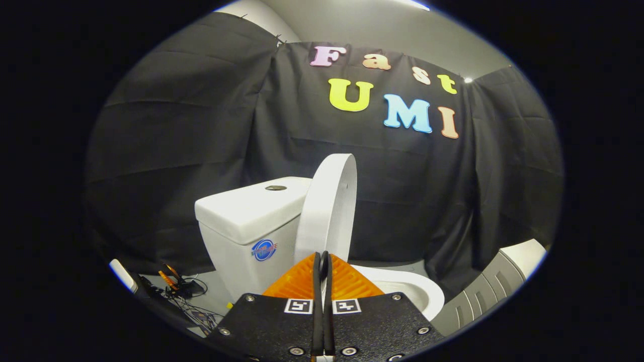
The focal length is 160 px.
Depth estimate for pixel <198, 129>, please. 65.2 cm
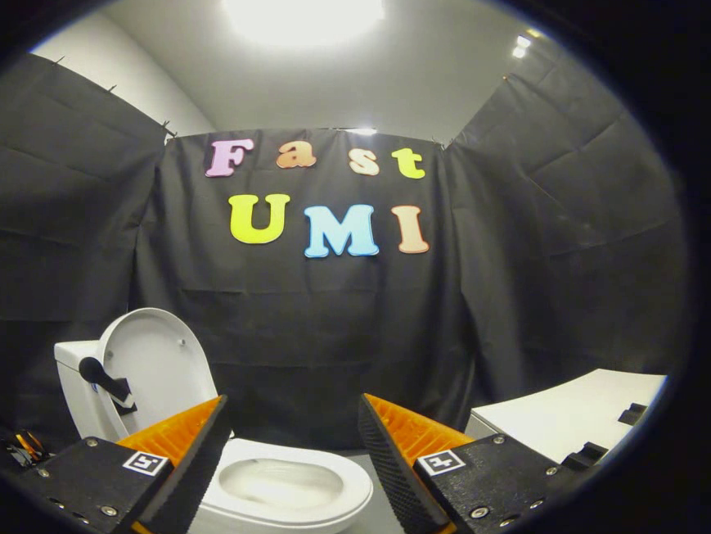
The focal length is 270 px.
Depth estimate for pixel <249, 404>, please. 97.7 cm
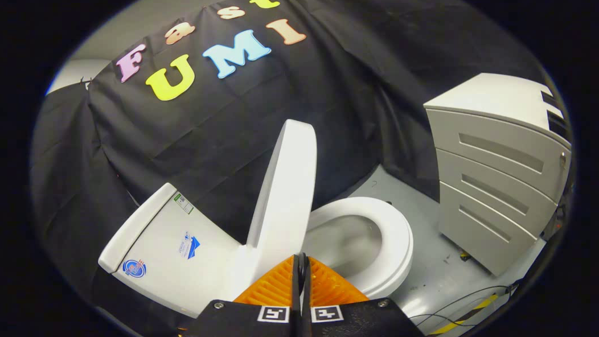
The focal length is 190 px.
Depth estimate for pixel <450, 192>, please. 35.3 cm
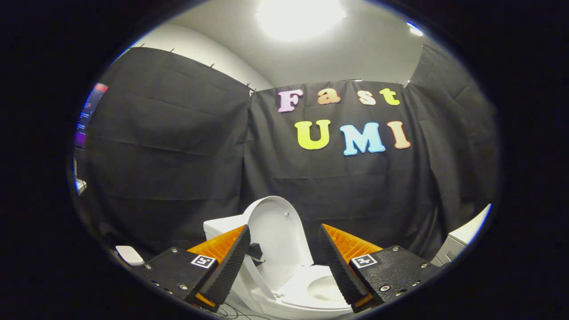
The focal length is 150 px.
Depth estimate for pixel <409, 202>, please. 82.1 cm
